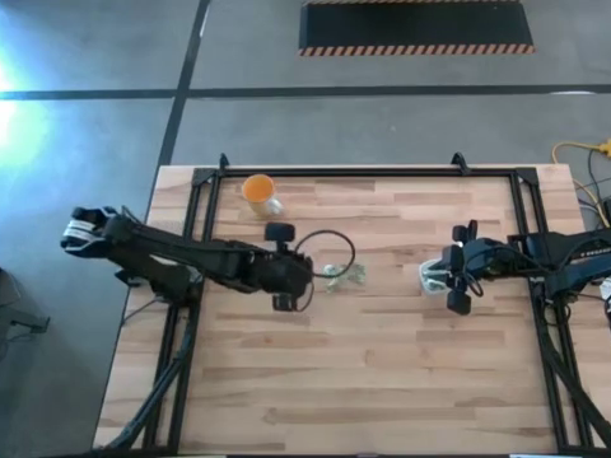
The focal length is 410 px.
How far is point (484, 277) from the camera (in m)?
0.818
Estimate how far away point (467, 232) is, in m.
0.886
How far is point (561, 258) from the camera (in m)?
0.723
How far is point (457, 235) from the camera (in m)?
0.877
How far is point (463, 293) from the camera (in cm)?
83.4
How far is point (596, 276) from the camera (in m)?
0.849
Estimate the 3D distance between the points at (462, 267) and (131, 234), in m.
0.600
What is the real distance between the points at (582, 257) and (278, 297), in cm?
59.5
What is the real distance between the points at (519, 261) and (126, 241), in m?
0.679
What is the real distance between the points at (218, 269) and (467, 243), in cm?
51.5
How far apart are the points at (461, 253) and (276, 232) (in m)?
0.379
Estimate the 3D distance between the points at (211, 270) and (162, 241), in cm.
9.5
